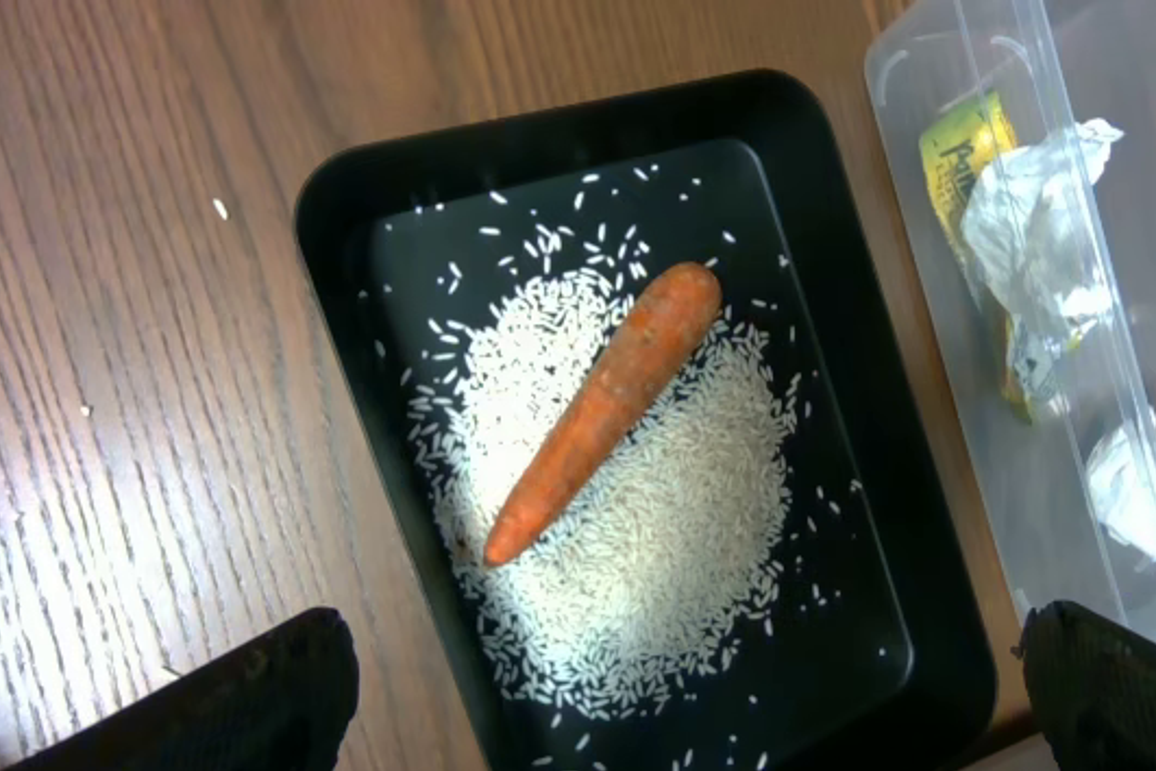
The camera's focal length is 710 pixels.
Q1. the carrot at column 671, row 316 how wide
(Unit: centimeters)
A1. 2.1

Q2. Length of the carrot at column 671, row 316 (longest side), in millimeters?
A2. 124

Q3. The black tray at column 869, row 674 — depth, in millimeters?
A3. 304

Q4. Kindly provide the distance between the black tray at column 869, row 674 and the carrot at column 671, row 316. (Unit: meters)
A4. 0.178

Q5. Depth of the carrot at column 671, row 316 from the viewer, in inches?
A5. 9.9

